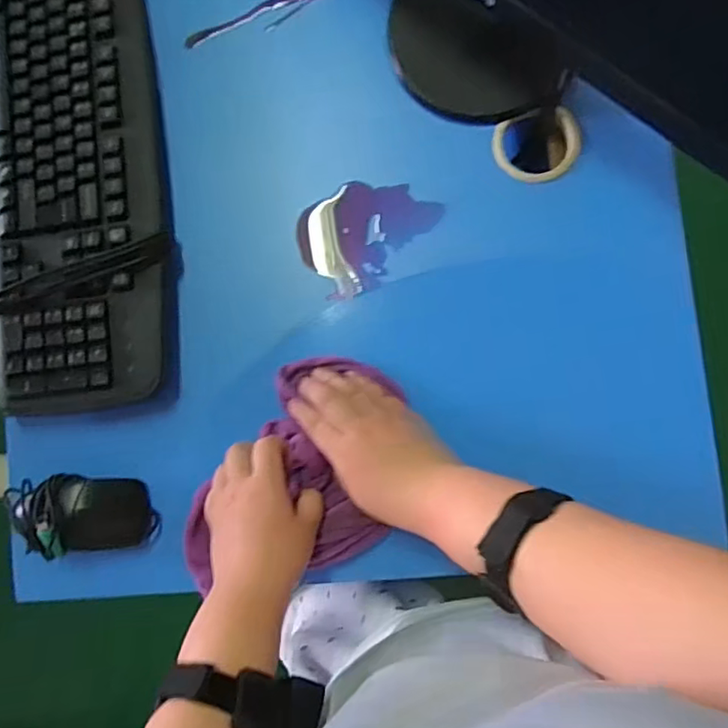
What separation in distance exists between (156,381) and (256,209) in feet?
0.583

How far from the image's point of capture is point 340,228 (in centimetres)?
53.1

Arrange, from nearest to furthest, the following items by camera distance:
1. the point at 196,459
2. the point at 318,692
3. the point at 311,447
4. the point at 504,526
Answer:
the point at 504,526 < the point at 318,692 < the point at 311,447 < the point at 196,459

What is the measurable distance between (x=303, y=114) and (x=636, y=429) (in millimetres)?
404

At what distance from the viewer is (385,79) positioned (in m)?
0.529

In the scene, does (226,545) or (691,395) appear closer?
(226,545)

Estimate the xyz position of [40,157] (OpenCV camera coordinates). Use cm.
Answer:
(-28.2, -17.9, 50.5)

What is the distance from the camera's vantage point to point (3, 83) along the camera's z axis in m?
0.520

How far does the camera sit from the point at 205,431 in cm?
52.3

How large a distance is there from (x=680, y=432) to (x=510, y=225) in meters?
0.220

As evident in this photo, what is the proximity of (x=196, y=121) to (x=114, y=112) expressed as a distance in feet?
0.233

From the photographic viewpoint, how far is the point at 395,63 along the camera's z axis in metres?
0.524

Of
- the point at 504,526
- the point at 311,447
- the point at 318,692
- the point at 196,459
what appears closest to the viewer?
the point at 504,526

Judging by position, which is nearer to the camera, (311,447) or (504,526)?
(504,526)

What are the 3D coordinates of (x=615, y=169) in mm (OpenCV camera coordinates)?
(203, -158, 501)

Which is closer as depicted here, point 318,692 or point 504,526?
point 504,526

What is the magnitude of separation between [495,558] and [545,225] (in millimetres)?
296

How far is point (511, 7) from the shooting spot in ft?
1.450

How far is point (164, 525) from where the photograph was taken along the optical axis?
51.0 cm

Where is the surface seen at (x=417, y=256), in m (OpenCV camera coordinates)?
(0.046, -0.094, 0.527)

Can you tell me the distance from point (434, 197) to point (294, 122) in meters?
0.149

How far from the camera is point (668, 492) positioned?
499 mm

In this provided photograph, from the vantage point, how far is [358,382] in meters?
0.487
